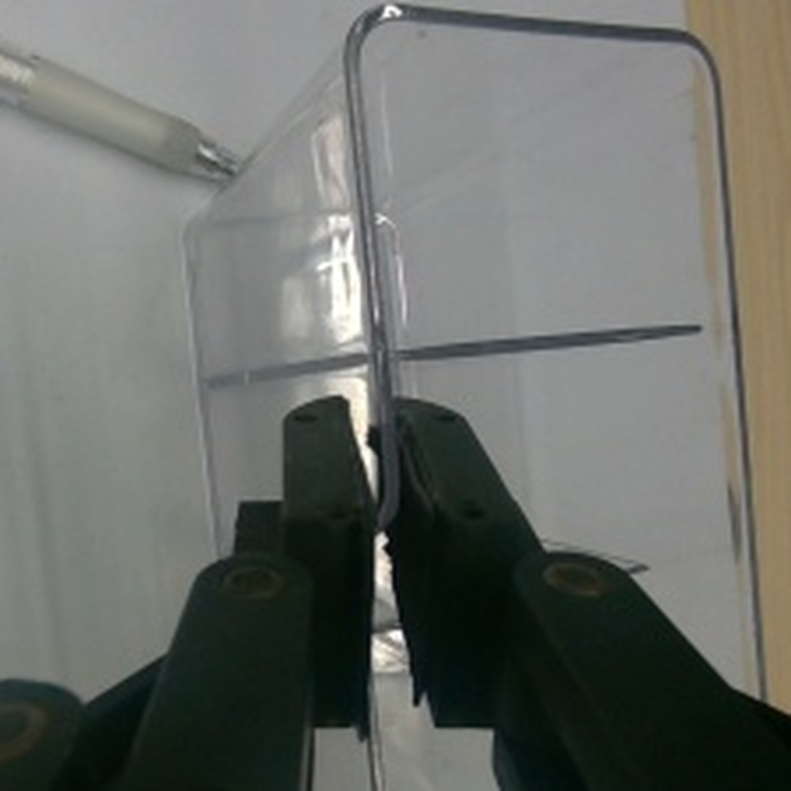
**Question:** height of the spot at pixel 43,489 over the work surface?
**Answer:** 0 mm.

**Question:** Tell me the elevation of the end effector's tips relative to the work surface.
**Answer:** 83 mm.

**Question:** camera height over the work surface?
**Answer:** 181 mm.

